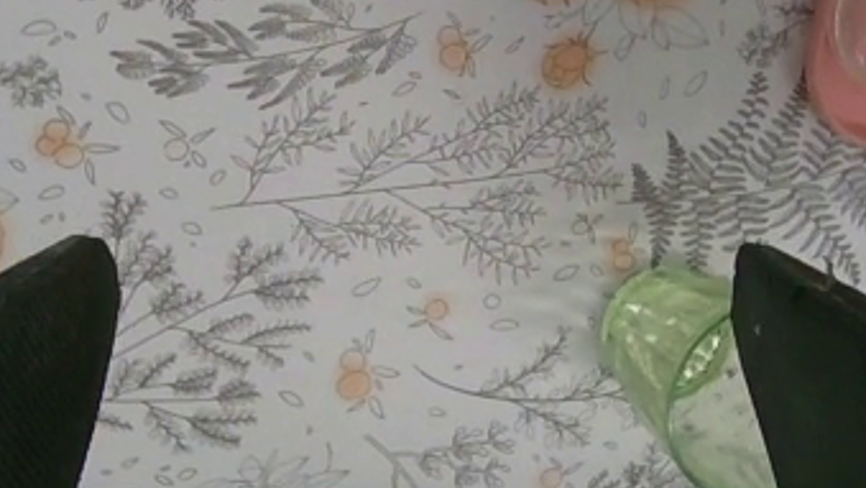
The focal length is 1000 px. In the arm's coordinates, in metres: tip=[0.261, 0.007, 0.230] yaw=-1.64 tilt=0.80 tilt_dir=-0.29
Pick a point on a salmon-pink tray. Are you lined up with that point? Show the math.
Salmon-pink tray: at (849, 103)
Going straight down, the gripper lands at: (291, 127)
Error right in the image ≈ 0.229 m
Error up in the image ≈ 0.005 m
Image right, in the arm's axes = (cos(yaw), sin(yaw)) = (cos(-1.64), sin(-1.64)) = (-0.069, -0.998)
Image up, in the arm's axes = (-sin(yaw), cos(yaw)) = (0.998, -0.069)
Move = error right * image right + error up * image up = 0.229 * (-0.069, -0.998) + 0.005 * (0.998, -0.069) = (-0.011, -0.229) m
Goal = tip + move = (0.261, 0.007) + (-0.011, -0.229) = (0.250, -0.222) m
Length of the move = sqrt((-0.011)^2 + (-0.229)^2) = 0.229 m
Lined up (within 0.02 m)? 0.229 >= 0.02, so no
